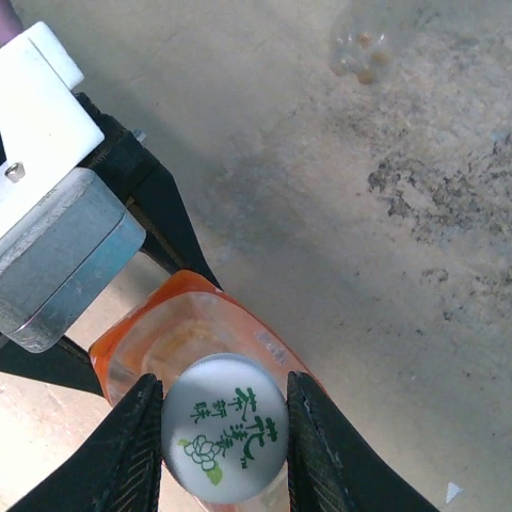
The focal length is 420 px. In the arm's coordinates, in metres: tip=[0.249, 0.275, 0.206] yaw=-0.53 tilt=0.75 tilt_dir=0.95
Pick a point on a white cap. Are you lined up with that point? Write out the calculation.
White cap: pixel (224, 429)
Where the gripper would land if it went straight down: (226, 396)
Offset right in the image: about 0.000 m
Offset up in the image: about -0.007 m
Image right, in the arm's axes = (cos(yaw), sin(yaw)) = (cos(-0.53), sin(-0.53)) = (0.863, -0.506)
Image up, in the arm's axes = (-sin(yaw), cos(yaw)) = (0.506, 0.863)
Move = offset right * image right + offset up * image up = 0.000 * (0.863, -0.506) + (-0.007) * (0.506, 0.863) = (-0.004, -0.006) m
New position = tip + move = (0.249, 0.275) + (-0.004, -0.006) = (0.245, 0.269) m
Length of the move = sqrt((-0.004)^2 + (-0.006)^2) = 0.007 m
Lined up (within 0.02 m)? 0.007 < 0.02, so yes
